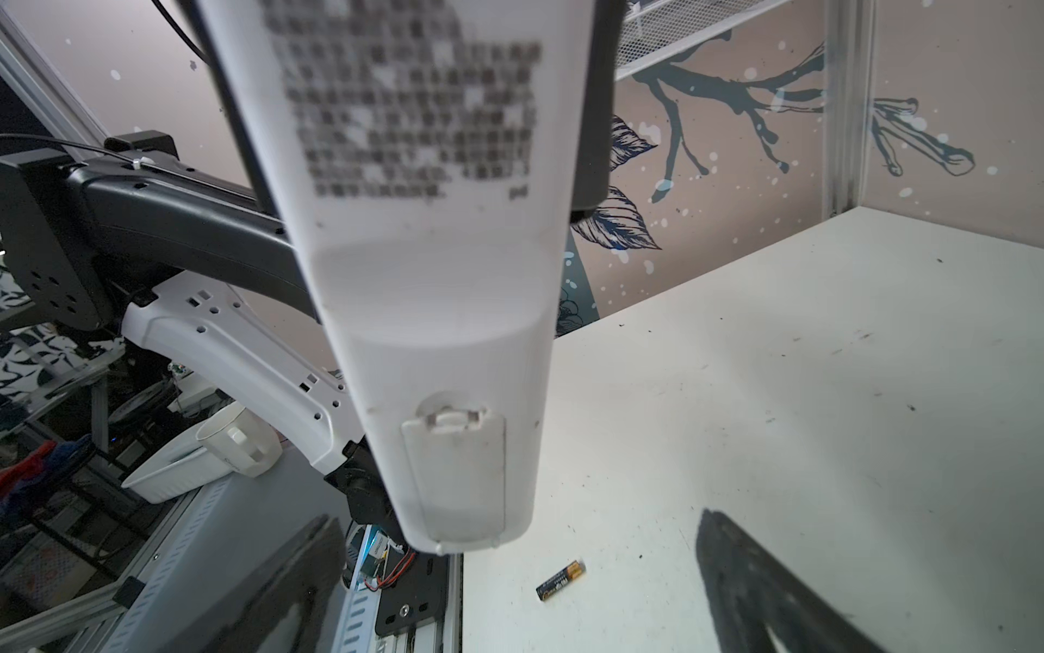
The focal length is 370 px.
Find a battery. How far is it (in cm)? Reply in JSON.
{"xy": [574, 570], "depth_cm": 32.6}
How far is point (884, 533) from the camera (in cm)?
27.0
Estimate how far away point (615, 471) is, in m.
0.393
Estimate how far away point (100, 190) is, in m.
0.269
